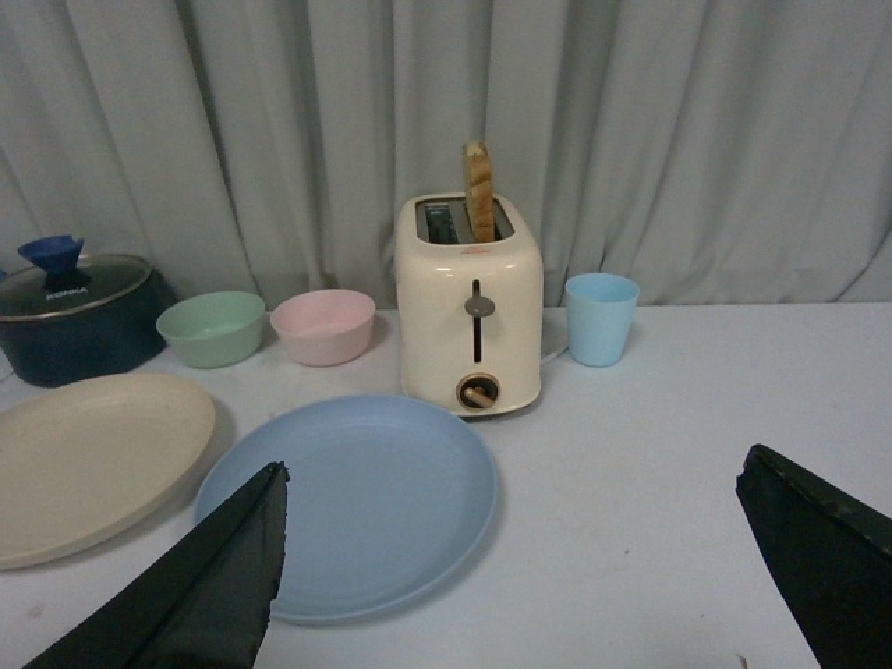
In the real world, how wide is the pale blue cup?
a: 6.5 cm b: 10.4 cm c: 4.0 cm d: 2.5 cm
a

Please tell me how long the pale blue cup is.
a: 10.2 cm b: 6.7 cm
a

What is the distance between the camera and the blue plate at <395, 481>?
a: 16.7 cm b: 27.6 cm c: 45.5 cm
c

